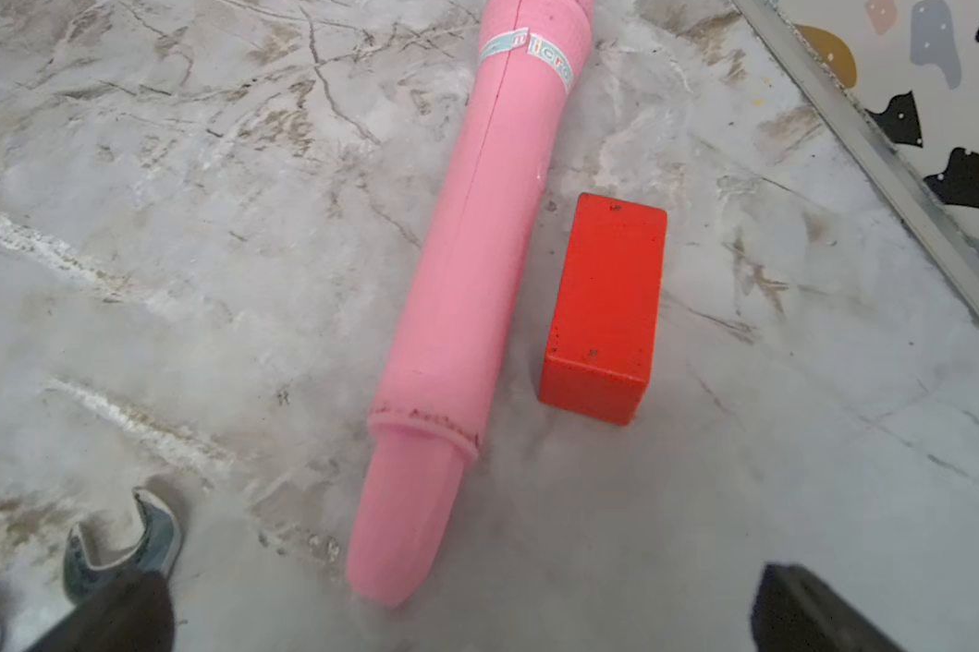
Is the gap between the fingertips and the pink cylinder smaller than 23 cm? Return a boolean.

True

gripper pushed 17 cm where it points... still short of the red block? Return a boolean.

False

Horizontally speaking, is the red block right of the tool tip? Return a boolean.

True

